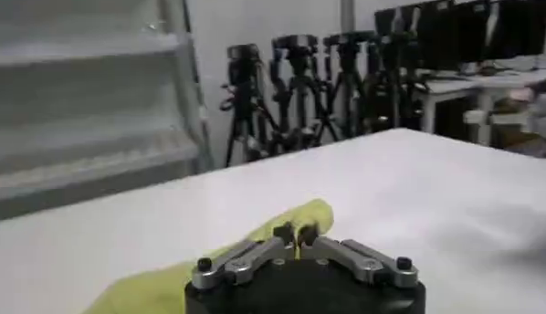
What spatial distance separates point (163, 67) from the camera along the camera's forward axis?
129.3cm

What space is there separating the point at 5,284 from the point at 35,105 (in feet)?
3.438

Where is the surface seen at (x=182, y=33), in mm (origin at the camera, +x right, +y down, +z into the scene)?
(-273, -372, 907)

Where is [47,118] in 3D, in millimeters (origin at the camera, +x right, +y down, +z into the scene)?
(-873, -151, 1171)

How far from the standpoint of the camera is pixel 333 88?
4.998 ft

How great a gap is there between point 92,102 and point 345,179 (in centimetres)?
112.8

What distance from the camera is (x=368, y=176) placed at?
21.25 inches

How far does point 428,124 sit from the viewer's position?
1569 millimetres

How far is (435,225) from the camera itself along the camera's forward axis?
0.377 meters

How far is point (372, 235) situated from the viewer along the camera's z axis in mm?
370

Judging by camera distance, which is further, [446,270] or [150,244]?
[150,244]

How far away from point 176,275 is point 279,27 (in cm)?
159.2

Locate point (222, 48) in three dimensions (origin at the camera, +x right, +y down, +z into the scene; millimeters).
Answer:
(-261, -558, 1558)

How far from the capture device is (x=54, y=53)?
83.1cm

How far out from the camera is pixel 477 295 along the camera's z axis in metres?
0.270

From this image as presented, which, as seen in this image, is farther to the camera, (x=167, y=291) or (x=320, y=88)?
(x=320, y=88)

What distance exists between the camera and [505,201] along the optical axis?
41.6cm

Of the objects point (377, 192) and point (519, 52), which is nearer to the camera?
point (377, 192)

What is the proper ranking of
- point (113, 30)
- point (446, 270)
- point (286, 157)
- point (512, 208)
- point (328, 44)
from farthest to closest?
point (328, 44)
point (113, 30)
point (286, 157)
point (512, 208)
point (446, 270)

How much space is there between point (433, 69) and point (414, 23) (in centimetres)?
27.7

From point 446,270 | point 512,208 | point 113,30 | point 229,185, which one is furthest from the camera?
point 113,30

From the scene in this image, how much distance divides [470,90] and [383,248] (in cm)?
150.0

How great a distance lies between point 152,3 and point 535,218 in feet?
4.625
